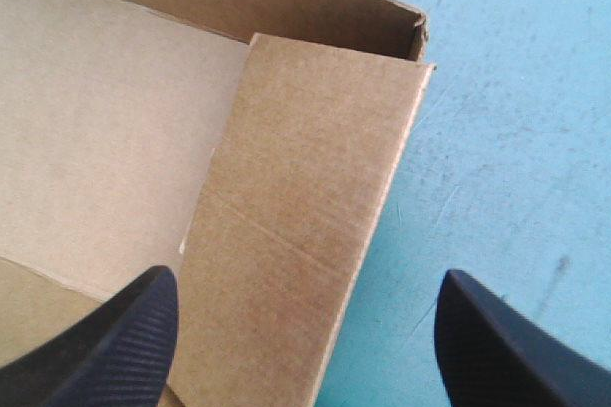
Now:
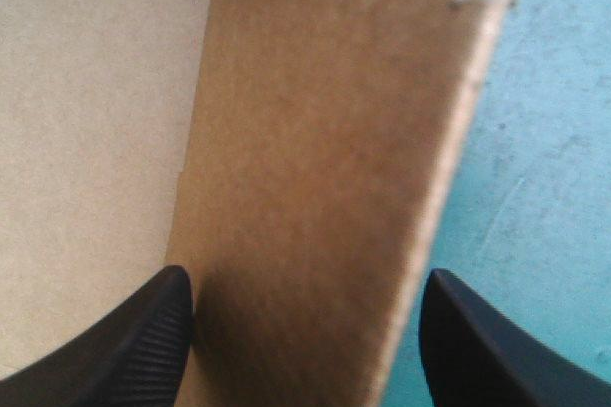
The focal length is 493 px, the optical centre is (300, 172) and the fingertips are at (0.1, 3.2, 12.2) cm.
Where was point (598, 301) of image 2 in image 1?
[500, 262]
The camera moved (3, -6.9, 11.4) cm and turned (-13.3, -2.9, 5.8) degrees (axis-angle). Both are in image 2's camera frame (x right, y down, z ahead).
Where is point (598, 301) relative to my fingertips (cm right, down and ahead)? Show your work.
Same point in image 1: (500, 262)
Lens distortion: small
Without the rotation = (500, 262) rotated by (13.3, 2.9, -5.8) degrees = (530, 125)
Parallax in y = 125 − 301 = -176 px
Pixels from centre = 125 − 172 = -47 px
Depth = (focal length × move down − pixels from centre × move ahead) ÷ parallax = (493 × (-6.9) − (-47) × 11.4) ÷ (-176) = (-3401.7 − (-535.8)) ÷ (-176) = -2865.9 ÷ (-176) = 16.3 cm
Right of the camera = (x − centre x) × depth ÷ focal length = (598 − 300) × 16.3 ÷ 493 = 9.9 cm
Down from the camera = (y − centre y) × depth ÷ focal length = (301 − 172) × 16.3 ÷ 493 = 4.3 cm
Offset = (right, down, depth) − fingertips = (9.9, 4.3, 16.3) − (0.1, 3.2, 12.2) = (9.8, 1.1, 4.1) cm
Would the fingertips close on that exact spot? no
